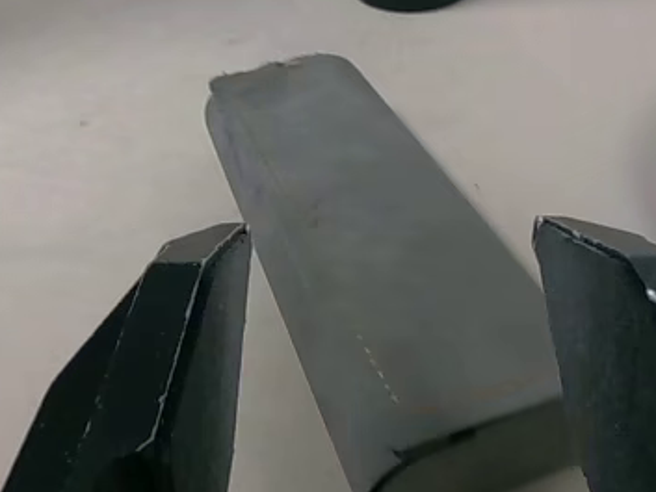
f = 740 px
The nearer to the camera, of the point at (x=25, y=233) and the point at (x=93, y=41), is the point at (x=25, y=233).
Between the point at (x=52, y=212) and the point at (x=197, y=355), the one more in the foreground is the point at (x=197, y=355).
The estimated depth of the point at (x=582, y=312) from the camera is 8.9 centimeters.
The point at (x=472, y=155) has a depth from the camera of 25.1 centimeters.
